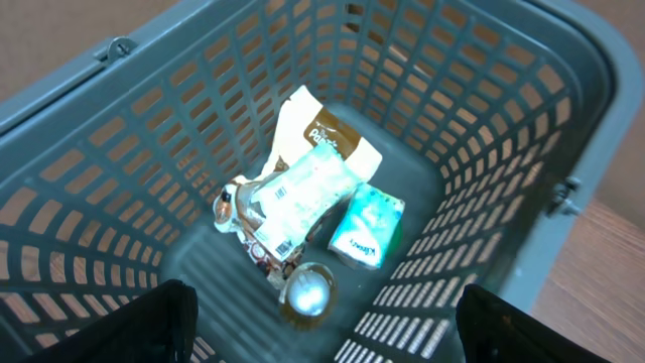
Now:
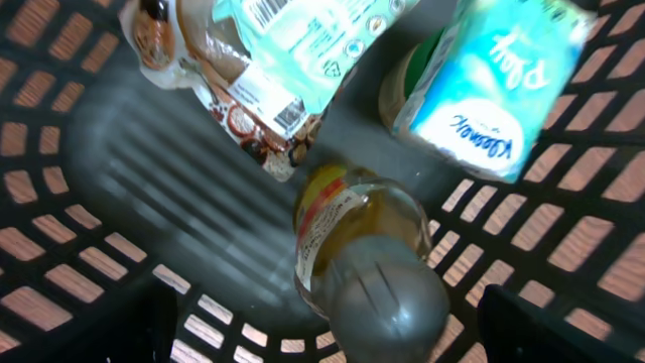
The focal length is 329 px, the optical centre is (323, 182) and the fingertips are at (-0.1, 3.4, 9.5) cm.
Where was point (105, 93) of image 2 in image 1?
[187, 237]
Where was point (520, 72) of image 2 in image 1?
[375, 221]
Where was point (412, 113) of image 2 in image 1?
[332, 238]
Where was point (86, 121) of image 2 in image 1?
[174, 251]
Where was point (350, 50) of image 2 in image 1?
[314, 215]
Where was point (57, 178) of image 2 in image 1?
[154, 280]
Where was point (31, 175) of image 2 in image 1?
[146, 275]
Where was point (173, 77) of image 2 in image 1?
[227, 227]
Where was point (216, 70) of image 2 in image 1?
[249, 223]
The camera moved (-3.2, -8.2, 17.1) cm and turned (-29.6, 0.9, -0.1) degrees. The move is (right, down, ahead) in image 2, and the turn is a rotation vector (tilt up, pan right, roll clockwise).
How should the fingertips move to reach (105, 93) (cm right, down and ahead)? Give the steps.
Same point in image 1: (187, 237)
Lens distortion: small
With the camera's turn undone = (187, 237) rotated by (29.6, -0.9, 0.1) degrees = (174, 61)
Shift in x = 174 - 105 = 69 px
Pixels from centre = 174 - 323 = -149 px
Depth = (focal length * move right - pixels from centre * move ahead) / shift = (329 * (-3.2) - (-149) * 17.1) / 69 = (-1052.8 - (-2547.9)) / 69 = 1495.1 / 69 = 21.7 cm
Right of the camera ≈ -14.6 cm
Down from the camera ≈ -6.0 cm
From the fingertips = (right, down, depth) - fingertips = (-14.6, -6.0, 21.7) - (-0.1, 3.4, 9.5) = (-14.5, -9.4, 12.2) cm
Between the fingers? no
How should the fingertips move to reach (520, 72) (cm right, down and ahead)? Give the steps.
Same point in image 1: (375, 221)
Lens distortion: small
With the camera's turn undone = (375, 221) rotated by (29.6, -0.9, 0.1) degrees = (373, 44)
Shift in x = 373 - 520 = -147 px
Pixels from centre = 373 - 323 = 50 px
Depth = (focal length * move right - pixels from centre * move ahead) / shift = (329 * (-3.2) - 50 * 17.1) / (-147) = (-1052.8 - 855) / (-147) = -1907.8 / (-147) = 13.0 cm
Right of the camera = (x - centre x) * depth / focal length = (520 - 323) * 13.0 / 329 = 7.8 cm
Down from the camera = (y - centre y) * depth / focal length = (72 - 182) * 13.0 / 329 = -4.3 cm
From the fingertips = (right, down, depth) - fingertips = (7.8, -4.3, 13.0) - (-0.1, 3.4, 9.5) = (7.9, -7.7, 3.5) cm
Between the fingers? no
